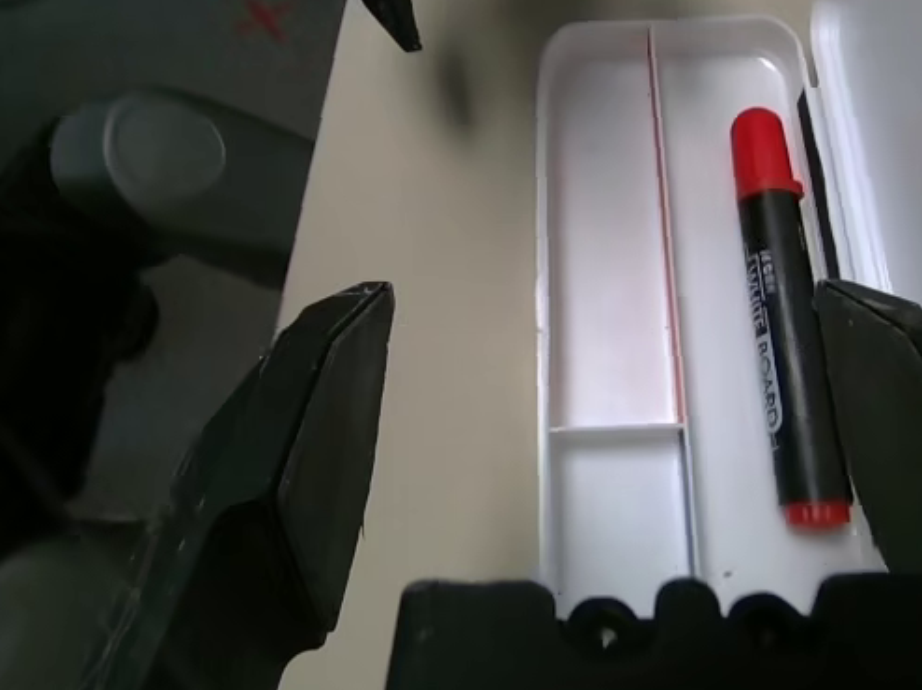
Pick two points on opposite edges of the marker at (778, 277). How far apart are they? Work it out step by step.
Physical span ≈ 12.1 cm
Endpoints: (751, 109), (819, 528)
Span in pixels = √((819 − 751)² + (528 − 109)²) = 424 px
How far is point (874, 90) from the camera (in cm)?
20.7
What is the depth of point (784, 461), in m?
0.187
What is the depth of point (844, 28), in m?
0.223
